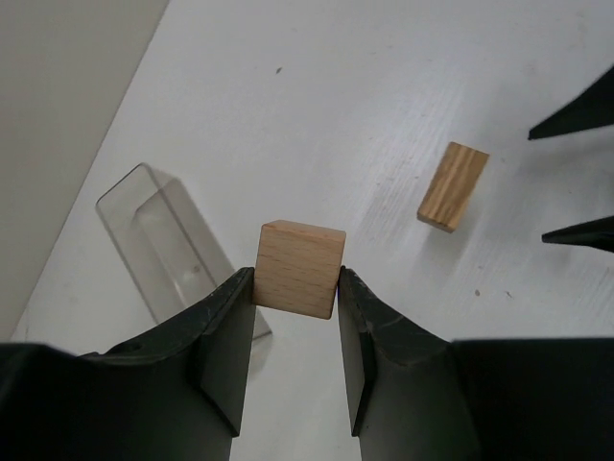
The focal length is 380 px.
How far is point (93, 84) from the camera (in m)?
0.45
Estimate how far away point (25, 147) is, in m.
0.41
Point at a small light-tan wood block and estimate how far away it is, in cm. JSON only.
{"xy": [299, 254], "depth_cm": 13.2}
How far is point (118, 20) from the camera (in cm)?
43.8
